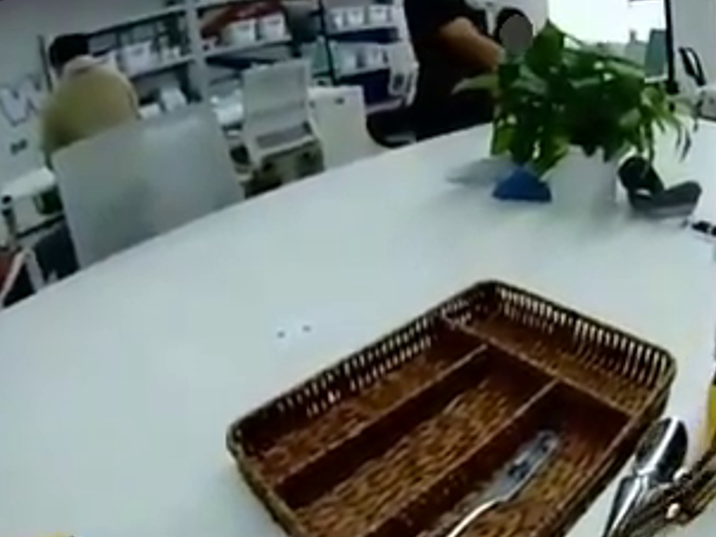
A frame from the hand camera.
Which is the far one, point [336, 172] or point [305, 474]? Format: JSON
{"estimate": "point [336, 172]"}
Depth estimate for point [438, 146], please. (in meters) Format: JSON
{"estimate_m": 1.40}
How far is point [481, 62] from me, looking through this camera? (in meters) Format: JSON
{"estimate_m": 1.49}
Work out whether point [170, 108] or point [91, 181] is the more distant one. Format: JSON
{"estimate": "point [170, 108]"}
